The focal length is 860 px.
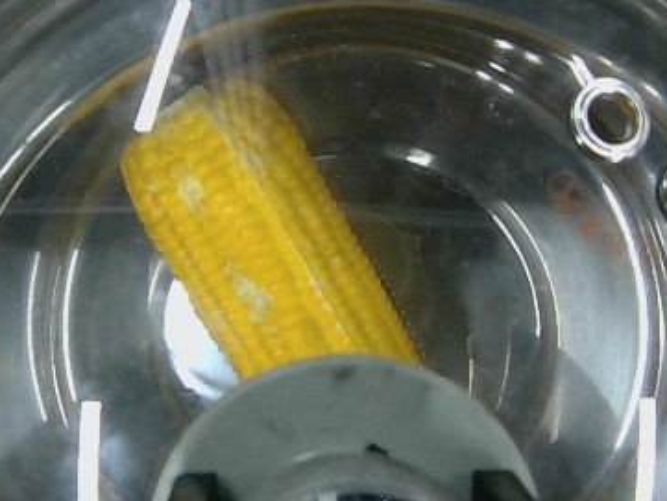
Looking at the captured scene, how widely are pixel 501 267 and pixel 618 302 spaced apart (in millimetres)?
36

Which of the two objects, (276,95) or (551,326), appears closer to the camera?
(276,95)

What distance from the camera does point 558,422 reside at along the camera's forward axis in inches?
10.68

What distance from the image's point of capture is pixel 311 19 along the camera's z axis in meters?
0.20

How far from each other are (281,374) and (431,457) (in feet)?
0.10

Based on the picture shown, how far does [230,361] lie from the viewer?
24.6 cm

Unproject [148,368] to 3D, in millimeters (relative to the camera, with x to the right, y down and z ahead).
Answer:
(-56, 36, 258)

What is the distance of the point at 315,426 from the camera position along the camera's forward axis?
0.484ft

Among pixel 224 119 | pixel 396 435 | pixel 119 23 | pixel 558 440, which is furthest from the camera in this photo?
pixel 558 440

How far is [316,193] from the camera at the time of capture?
0.24m

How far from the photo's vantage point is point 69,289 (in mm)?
236

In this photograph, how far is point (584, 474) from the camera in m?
0.26

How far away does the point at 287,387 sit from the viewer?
0.15 metres

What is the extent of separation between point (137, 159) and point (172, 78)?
0.089ft

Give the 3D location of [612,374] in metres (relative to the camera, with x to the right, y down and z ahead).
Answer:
(0.082, 0.036, 0.260)

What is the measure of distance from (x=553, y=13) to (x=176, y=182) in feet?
0.34

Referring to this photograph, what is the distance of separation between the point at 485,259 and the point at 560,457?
2.51 inches

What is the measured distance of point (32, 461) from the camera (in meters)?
0.23

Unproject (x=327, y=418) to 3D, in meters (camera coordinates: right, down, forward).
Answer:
(-0.001, 0.029, 0.148)

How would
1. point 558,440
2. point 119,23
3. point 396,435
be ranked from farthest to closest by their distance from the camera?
point 558,440
point 119,23
point 396,435

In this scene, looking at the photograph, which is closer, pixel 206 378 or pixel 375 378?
pixel 375 378

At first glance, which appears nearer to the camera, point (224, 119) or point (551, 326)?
point (224, 119)

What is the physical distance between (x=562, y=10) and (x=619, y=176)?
5.6 centimetres
